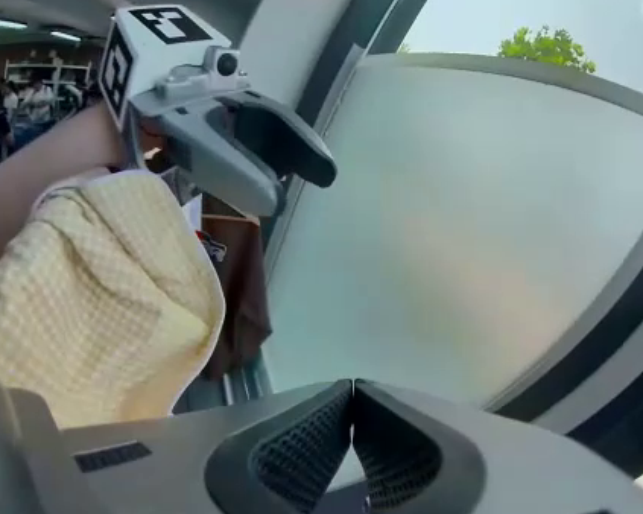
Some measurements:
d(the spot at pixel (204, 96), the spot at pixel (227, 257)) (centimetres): 49.7
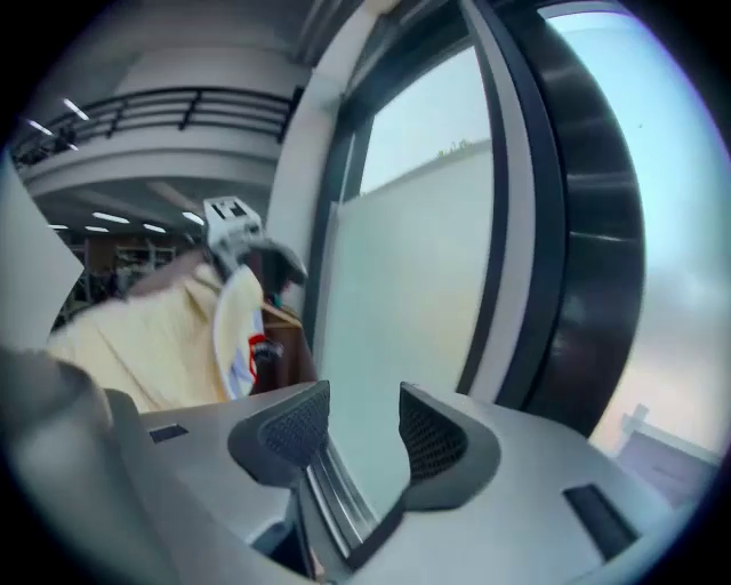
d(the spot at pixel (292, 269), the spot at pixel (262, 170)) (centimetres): 195.4
